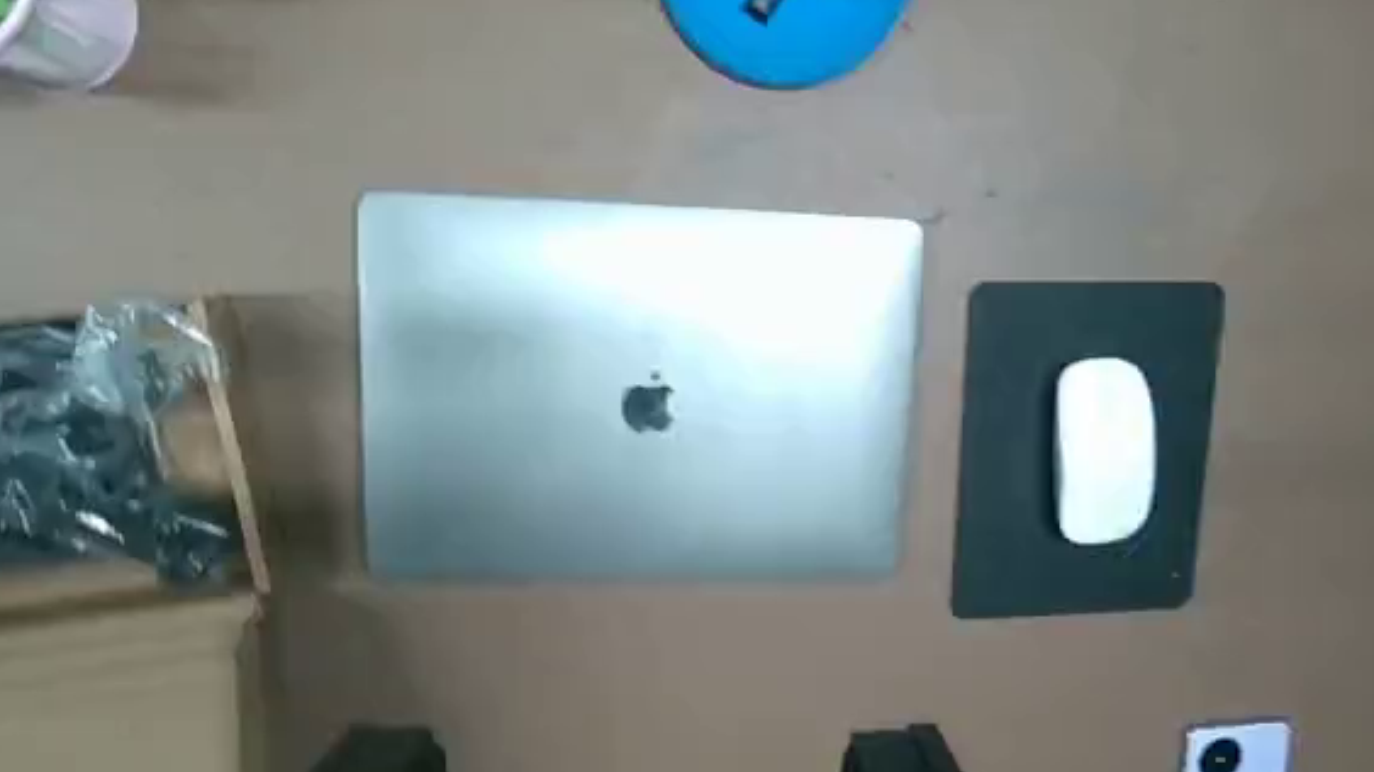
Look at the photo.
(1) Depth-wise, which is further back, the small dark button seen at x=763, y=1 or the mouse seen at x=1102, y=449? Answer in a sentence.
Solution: The mouse lies farther out.
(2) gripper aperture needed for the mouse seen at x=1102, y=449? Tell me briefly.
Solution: Just about 6 cm.
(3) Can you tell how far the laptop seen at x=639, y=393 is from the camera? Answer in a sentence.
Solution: The laptop seen at x=639, y=393 sits about 52 cm away.
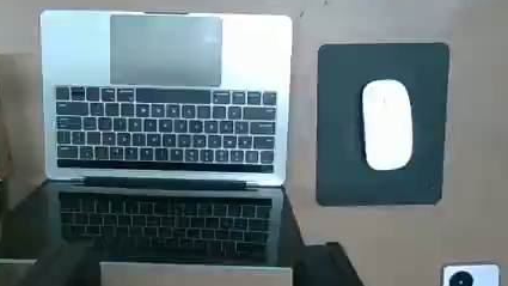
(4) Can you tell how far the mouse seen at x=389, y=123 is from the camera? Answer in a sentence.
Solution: The mouse seen at x=389, y=123 sits about 56 cm away.
